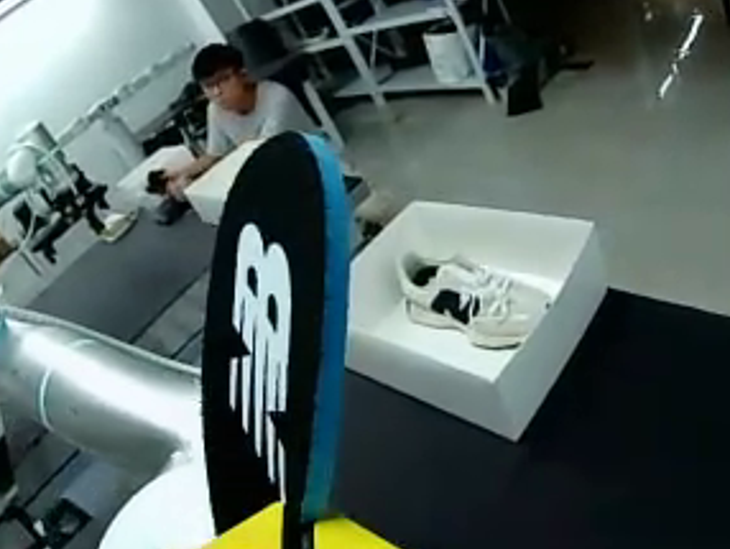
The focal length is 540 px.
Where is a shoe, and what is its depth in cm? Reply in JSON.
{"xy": [463, 294], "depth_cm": 82.5}
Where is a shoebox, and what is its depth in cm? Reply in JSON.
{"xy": [493, 389], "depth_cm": 60.5}
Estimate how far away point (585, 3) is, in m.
3.950
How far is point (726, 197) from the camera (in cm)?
170.4
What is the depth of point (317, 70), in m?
4.889
